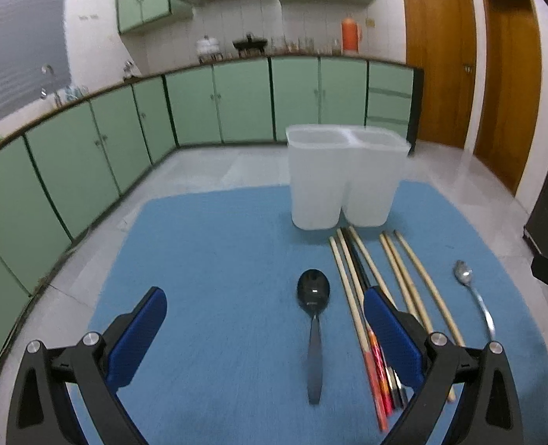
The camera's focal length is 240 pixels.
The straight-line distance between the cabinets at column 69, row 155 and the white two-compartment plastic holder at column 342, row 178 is 136.8 cm.
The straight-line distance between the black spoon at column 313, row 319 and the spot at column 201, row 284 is 13.3 cm.
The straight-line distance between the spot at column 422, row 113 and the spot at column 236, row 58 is 186.3 cm.
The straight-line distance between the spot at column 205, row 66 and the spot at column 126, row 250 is 179.7 cm.
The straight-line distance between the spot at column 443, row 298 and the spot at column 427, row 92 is 249.9 cm.
